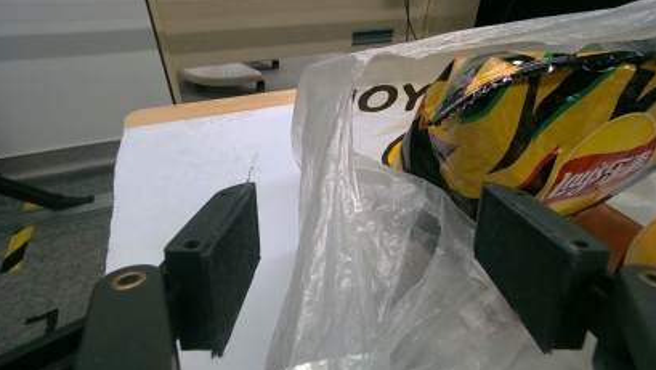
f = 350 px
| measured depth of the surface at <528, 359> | 206 mm |
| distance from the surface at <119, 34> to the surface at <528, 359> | 1407 mm |
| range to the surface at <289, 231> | 299 mm |
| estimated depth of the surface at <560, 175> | 144 mm |
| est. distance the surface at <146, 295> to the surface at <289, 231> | 240 mm |
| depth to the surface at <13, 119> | 1176 mm |
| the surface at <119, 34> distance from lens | 1170 mm |
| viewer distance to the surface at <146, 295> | 60 mm |
